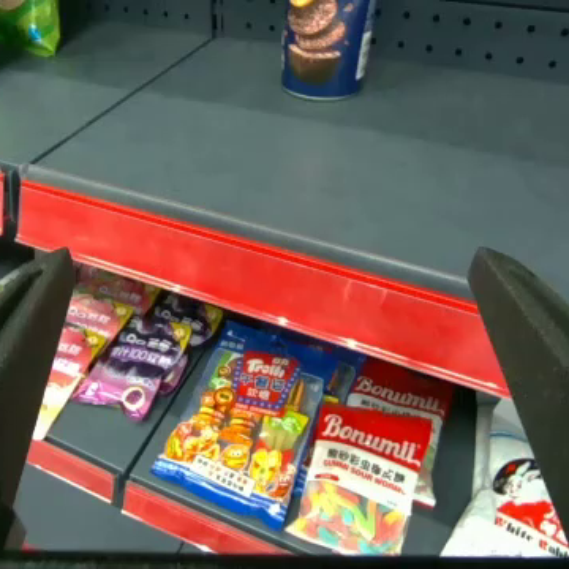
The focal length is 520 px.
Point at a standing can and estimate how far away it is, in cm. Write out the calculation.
Location: (326, 45)
Edge pixels: (283, 47), (368, 50)
Size in pixels = sqrt((368 - 283)^2 + (50 - 47)^2) = 85 px
Physical size: about 6.3 cm
Depth = focal length * physical size / size in pixels = 520 * 6.3 / 85 = 38.5 cm
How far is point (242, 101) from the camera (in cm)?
39.7
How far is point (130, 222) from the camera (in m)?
0.288
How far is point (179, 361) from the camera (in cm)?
71.8
